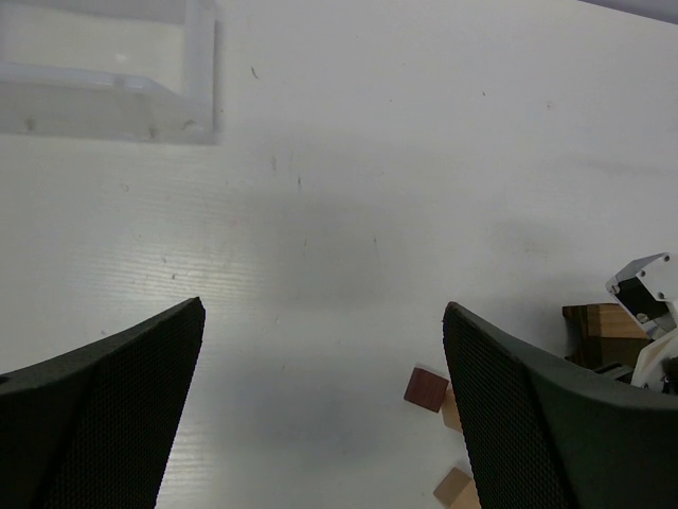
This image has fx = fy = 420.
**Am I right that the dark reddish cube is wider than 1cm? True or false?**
true

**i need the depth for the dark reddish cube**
35.5cm

